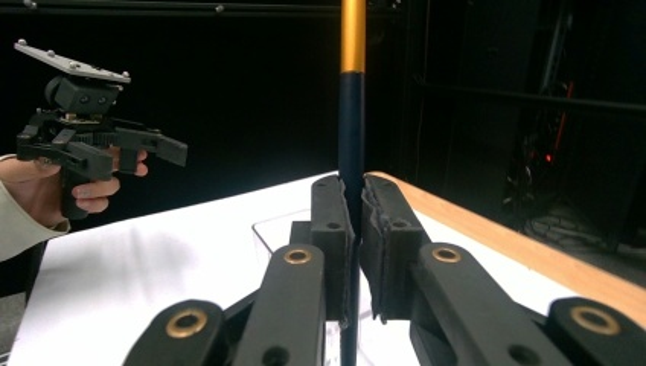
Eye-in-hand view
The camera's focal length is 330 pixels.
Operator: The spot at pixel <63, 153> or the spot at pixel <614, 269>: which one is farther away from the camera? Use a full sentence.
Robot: Comparing how far the spot at pixel <63, 153> and the spot at pixel <614, 269> are from the camera, the farther is the spot at pixel <614, 269>.
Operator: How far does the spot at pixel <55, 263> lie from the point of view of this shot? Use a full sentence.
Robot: The distance between the lens and the spot at pixel <55, 263> is 16.1 inches.
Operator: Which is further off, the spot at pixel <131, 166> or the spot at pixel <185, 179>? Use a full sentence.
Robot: Given the spot at pixel <131, 166> and the spot at pixel <185, 179>, the farther one from the lens is the spot at pixel <185, 179>.
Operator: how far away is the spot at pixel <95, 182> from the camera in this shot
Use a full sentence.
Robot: Relative to the camera, the spot at pixel <95, 182> sits at a depth of 13.4 inches.
